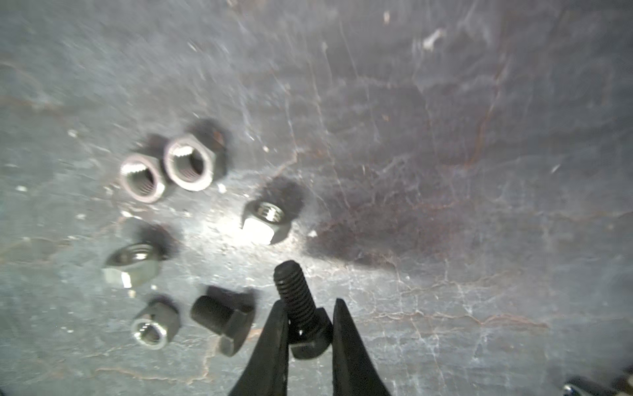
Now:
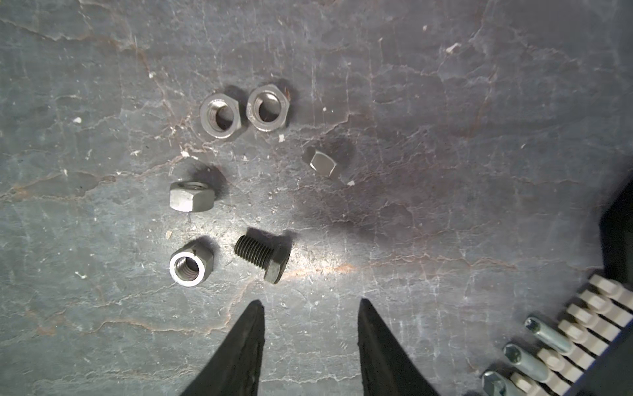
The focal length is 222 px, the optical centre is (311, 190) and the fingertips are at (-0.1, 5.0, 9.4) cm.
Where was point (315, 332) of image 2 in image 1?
[296, 386]
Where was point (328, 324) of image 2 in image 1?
[309, 380]
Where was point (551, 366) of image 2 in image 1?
out of view
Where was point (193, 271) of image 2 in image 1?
[155, 335]
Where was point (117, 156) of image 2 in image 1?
[65, 221]
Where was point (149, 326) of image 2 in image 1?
[136, 374]
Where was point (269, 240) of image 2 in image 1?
[230, 298]
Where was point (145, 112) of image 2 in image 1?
[78, 174]
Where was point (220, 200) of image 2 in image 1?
[172, 259]
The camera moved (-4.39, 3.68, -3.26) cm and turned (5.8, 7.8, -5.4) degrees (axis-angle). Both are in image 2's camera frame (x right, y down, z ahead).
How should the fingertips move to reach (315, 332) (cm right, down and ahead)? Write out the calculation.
Same point in image 1: (296, 386)
Lens distortion: small
With the camera's turn undone = (296, 386) rotated by (-5.8, -7.8, 5.4) degrees = (240, 432)
Parallax in y = 432 − 332 = 100 px
Pixels from centre = 432 − 190 = 242 px
Depth = (focal length × move down − pixels from centre × move ahead) / parallax = (222 × 3.68 − 242 × (-3.26)) / 100 = (816.96 − (-788.92)) / 100 = 1605.88 / 100 = 16.1 cm
Right of the camera ≈ 0.3 cm
Down from the camera ≈ 9.7 cm
From the fingertips = (right, down, depth) − fingertips = (0.3, 9.7, 16.1) − (-0.1, 5.0, 9.4) = (0.4, 4.7, 6.7) cm
Between the fingers? no
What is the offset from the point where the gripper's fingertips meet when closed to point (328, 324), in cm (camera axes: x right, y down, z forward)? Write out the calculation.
Same point in image 1: (309, 380)
Lens distortion: small
With the camera's turn undone = (309, 380) rotated by (-5.8, -7.8, 5.4) degrees = (256, 424)
Parallax in y = 424 − 324 = 100 px
Pixels from centre = 424 − 190 = 234 px
Depth = (focal length × move down − pixels from centre × move ahead) / parallax = (222 × 3.68 − 234 × (-3.26)) / 100 = (816.96 − (-762.84)) / 100 = 1579.8 / 100 = 15.8 cm
Right of the camera ≈ 1.2 cm
Down from the camera ≈ 9.0 cm
From the fingertips = (right, down, depth) − fingertips = (1.2, 9.0, 15.8) − (-0.1, 5.0, 9.4) = (1.3, 4.0, 6.4) cm
Between the fingers? no
